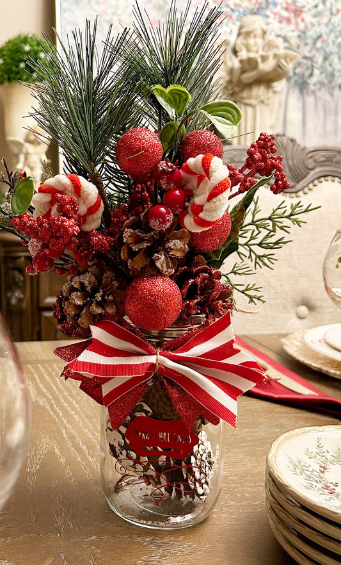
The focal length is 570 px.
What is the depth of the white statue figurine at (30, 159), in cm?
195.9
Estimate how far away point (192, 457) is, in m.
0.425
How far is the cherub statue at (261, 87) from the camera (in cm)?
172.6
